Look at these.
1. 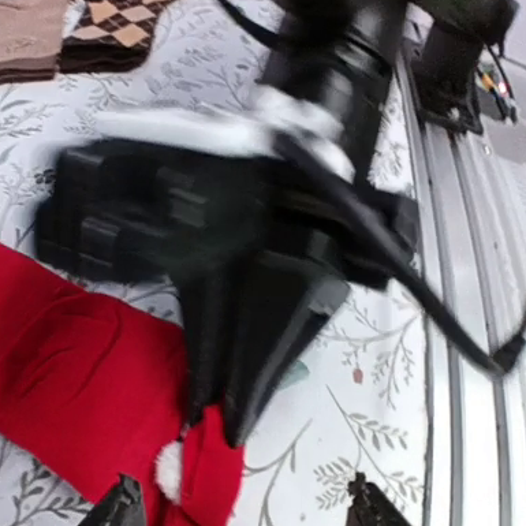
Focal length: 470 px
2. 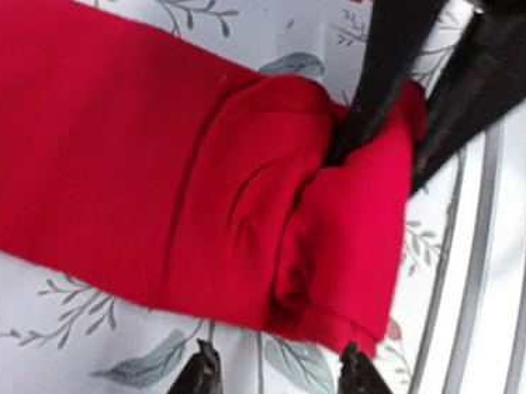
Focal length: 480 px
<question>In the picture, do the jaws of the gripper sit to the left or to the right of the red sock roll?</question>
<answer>right</answer>
